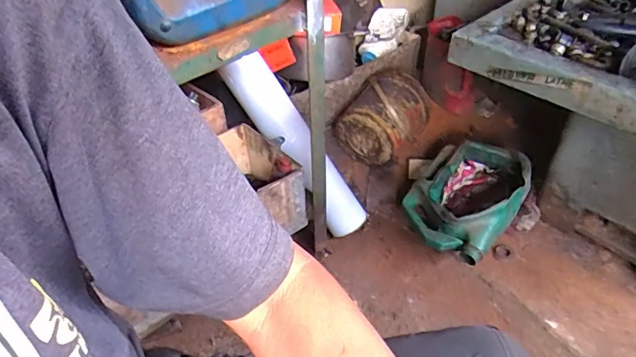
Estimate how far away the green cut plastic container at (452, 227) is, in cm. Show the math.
Edge pixels: (519, 151), (438, 250)
Real size ~ 29.7 cm
Apparent size = sqrt((519 - 438)**2 + (250 - 151)**2) = 128 px
Focal length ~ 470 px
Depth = focal length * real size / apparent size = 470 * 29.7 / 128 = 109.1 cm
